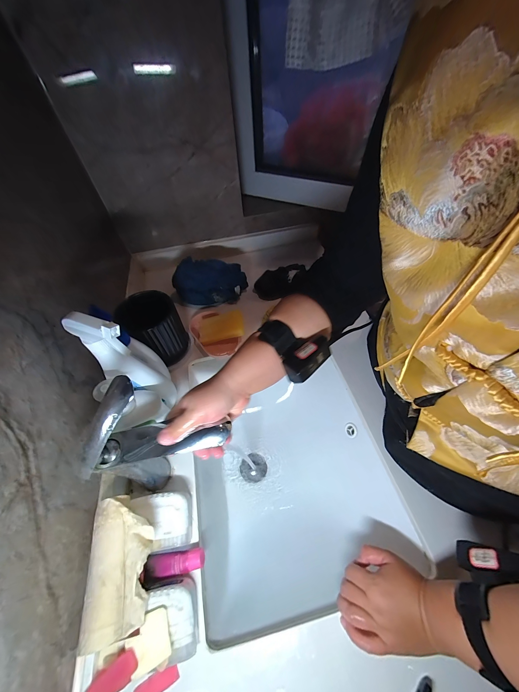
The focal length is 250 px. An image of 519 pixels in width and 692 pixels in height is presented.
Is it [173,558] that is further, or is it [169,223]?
[169,223]

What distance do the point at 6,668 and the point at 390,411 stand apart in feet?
1.700

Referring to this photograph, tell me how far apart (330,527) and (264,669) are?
0.210m

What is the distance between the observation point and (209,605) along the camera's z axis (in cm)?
39.6

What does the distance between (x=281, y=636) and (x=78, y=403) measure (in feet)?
1.378

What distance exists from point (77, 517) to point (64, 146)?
644 mm

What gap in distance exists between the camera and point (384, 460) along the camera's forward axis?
43.9 cm

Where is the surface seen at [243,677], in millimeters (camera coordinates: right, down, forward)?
(-19, 403, 305)

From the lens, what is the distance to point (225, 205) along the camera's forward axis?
2.333 ft

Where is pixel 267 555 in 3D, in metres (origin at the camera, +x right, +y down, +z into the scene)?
(0.015, 0.387, 0.464)

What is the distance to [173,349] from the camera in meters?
0.556

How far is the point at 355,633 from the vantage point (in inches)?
12.15

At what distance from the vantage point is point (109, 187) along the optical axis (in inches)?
23.50

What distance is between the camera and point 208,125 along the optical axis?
1.846 feet

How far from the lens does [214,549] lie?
467 mm

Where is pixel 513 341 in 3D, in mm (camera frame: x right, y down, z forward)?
(167, -3, 165)

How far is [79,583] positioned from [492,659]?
0.442 metres

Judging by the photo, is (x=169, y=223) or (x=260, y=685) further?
(x=169, y=223)

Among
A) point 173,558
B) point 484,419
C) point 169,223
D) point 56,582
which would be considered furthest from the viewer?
point 169,223

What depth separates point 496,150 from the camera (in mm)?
133

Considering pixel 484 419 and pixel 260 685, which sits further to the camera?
pixel 260 685

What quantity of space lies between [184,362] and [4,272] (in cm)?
32.3

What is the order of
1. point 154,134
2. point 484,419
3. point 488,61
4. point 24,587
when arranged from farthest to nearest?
1. point 154,134
2. point 24,587
3. point 484,419
4. point 488,61
